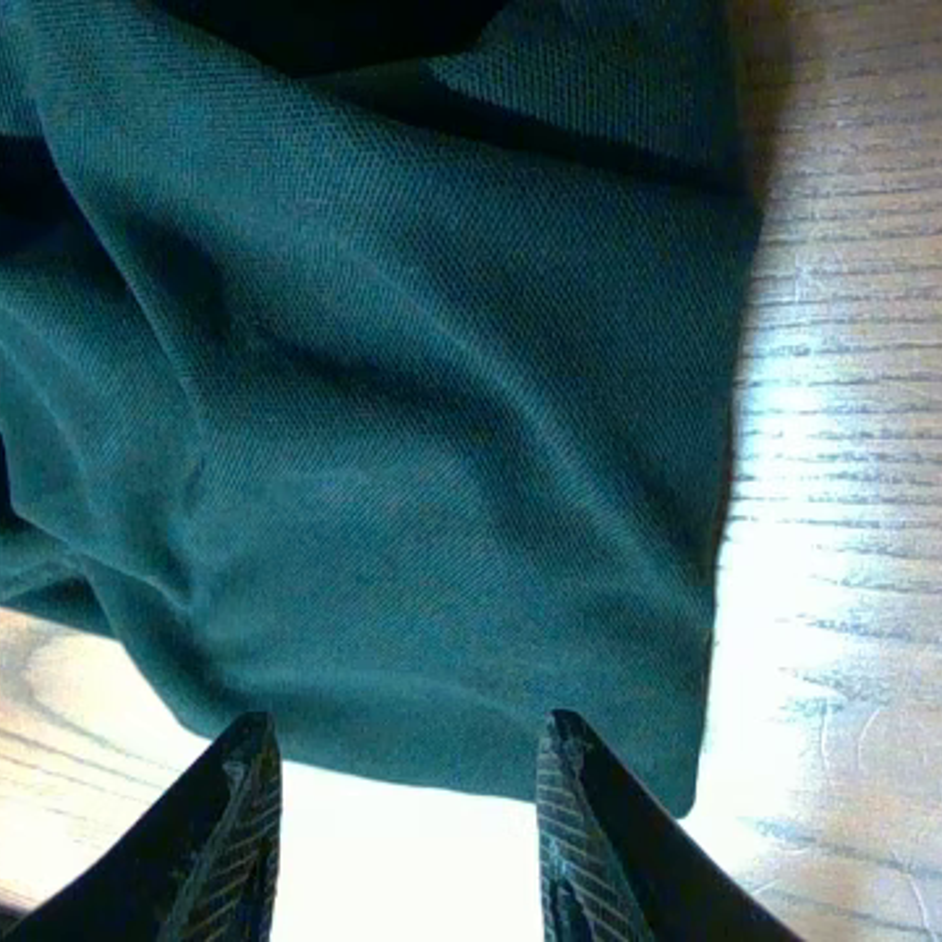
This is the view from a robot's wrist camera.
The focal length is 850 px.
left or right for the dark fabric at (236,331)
left
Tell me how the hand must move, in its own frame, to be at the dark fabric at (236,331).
left: 34 millimeters / up: 28 millimeters / forward: 85 millimeters
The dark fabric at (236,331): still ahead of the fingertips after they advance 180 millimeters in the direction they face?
no
